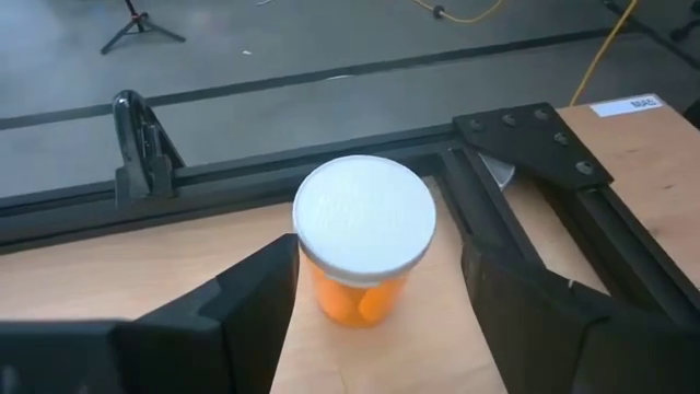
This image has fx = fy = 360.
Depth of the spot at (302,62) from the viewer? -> 173.8 cm
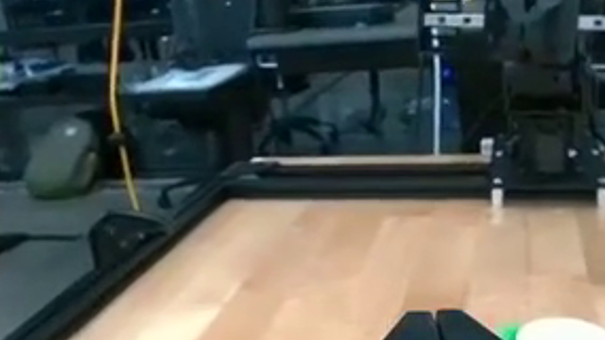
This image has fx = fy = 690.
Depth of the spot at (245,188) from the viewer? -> 81.7 cm
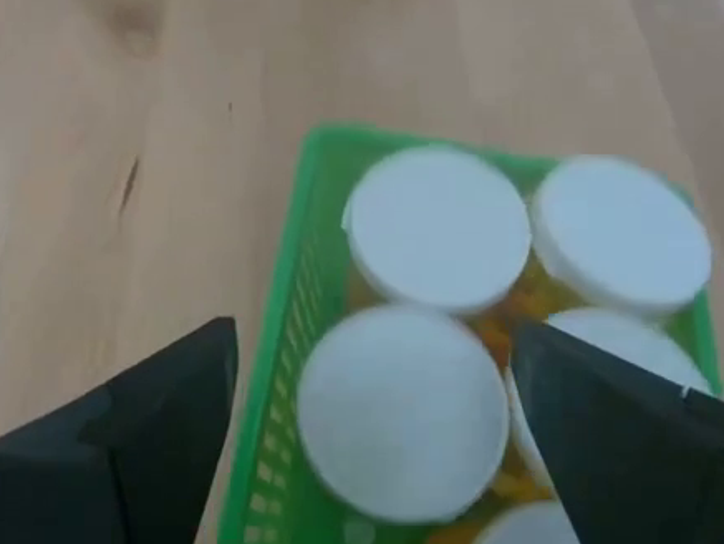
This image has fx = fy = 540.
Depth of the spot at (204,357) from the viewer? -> 8.8 cm
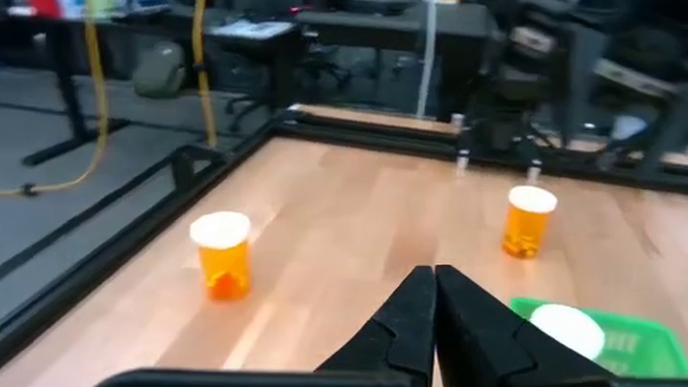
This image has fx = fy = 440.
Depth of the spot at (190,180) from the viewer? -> 55.1 cm
